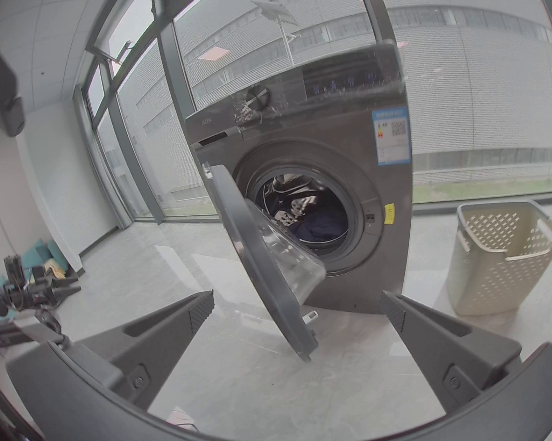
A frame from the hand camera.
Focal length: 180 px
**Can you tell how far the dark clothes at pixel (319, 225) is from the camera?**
Approx. 0.64 m.

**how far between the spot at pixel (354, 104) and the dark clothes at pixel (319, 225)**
Approx. 0.44 m.

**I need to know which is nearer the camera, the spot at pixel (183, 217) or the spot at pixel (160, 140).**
The spot at pixel (160, 140).

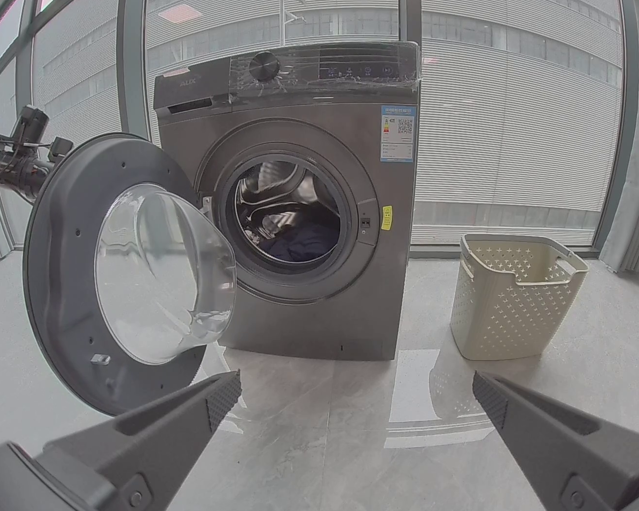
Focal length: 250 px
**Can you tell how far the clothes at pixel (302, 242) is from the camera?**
Approx. 0.72 m.

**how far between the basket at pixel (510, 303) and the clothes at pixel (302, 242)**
Approx. 0.61 m.

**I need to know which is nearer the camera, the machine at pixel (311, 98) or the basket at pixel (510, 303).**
The machine.

